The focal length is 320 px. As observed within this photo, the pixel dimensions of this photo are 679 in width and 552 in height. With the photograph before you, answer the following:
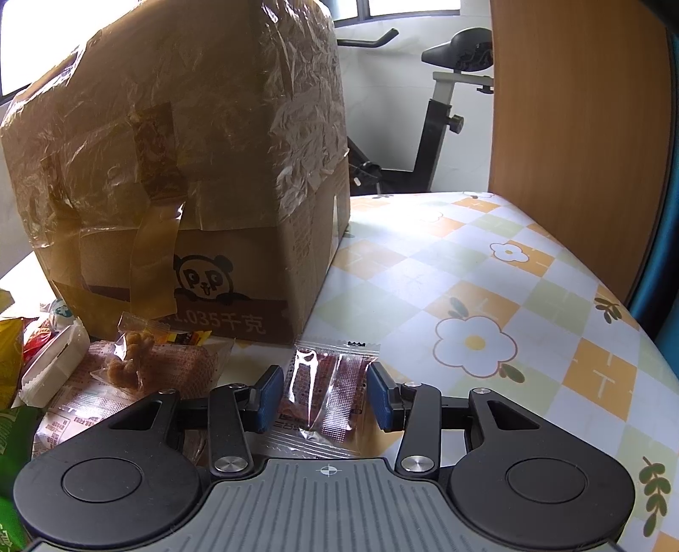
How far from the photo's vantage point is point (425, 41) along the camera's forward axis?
32.20 inches

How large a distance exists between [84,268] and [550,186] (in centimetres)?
59.1

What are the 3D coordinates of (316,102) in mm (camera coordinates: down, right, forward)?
(-126, -8, 180)

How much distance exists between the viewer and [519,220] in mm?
341

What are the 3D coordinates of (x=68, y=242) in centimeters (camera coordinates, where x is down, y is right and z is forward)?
(-3.9, -18.8, 17.0)

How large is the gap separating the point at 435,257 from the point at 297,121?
0.177 m

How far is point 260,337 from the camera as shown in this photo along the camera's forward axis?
0.197 meters

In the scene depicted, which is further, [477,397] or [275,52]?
[275,52]

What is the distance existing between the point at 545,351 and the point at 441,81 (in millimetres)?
801

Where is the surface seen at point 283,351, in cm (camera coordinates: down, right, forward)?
(3.5, -2.8, 19.6)

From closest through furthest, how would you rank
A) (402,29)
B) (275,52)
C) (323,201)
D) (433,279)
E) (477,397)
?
1. (477,397)
2. (275,52)
3. (323,201)
4. (433,279)
5. (402,29)

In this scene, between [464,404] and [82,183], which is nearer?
[464,404]

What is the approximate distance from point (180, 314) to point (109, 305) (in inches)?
2.03

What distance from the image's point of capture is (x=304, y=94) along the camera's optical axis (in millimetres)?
155

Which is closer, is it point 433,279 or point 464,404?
point 464,404

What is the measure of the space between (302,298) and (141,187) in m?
0.117

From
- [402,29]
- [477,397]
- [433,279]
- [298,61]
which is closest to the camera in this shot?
[477,397]

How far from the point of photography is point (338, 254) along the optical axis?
0.293 meters

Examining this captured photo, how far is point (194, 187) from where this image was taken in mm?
141

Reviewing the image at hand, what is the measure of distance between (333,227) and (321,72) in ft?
0.430

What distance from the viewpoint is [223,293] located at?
18.1 cm

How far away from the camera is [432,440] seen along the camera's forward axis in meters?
0.066

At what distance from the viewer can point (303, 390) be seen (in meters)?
0.140
